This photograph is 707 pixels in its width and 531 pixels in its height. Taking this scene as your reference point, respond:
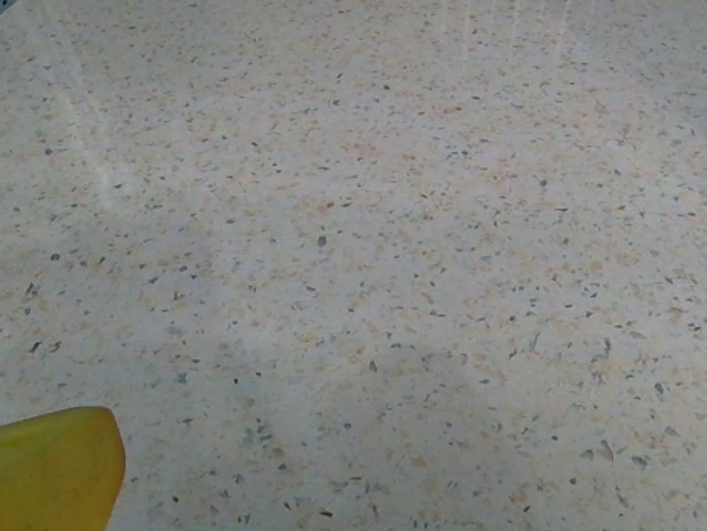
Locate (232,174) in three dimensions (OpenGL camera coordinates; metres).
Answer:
(-0.051, 0.039, -0.257)

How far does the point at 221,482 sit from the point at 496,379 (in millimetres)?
86

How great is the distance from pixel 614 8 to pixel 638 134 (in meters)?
0.12

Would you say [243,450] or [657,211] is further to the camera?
[657,211]

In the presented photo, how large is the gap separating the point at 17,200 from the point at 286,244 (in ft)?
0.38

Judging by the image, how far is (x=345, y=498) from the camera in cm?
16.8

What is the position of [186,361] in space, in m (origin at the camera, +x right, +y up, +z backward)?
(-0.053, -0.030, -0.199)

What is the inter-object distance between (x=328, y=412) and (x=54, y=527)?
4.18 inches

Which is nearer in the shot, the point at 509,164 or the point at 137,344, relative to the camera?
the point at 137,344

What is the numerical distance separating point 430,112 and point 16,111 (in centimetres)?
19.9

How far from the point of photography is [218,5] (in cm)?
35.8

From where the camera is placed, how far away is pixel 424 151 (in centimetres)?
26.0

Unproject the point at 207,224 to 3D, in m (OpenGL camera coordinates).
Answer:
(-0.056, 0.016, -0.238)

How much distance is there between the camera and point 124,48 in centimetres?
33.0

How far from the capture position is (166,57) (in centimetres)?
32.1

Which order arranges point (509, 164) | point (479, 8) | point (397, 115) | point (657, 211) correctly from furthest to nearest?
point (479, 8), point (397, 115), point (509, 164), point (657, 211)

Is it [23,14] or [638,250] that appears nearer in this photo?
[638,250]

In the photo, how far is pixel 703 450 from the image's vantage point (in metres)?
0.17

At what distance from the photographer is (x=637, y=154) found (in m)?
0.25

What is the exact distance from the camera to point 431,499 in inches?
6.53

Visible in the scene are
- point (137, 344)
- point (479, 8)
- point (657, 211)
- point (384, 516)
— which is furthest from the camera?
point (479, 8)

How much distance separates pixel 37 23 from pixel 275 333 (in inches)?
10.65

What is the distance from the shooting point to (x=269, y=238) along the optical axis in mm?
232
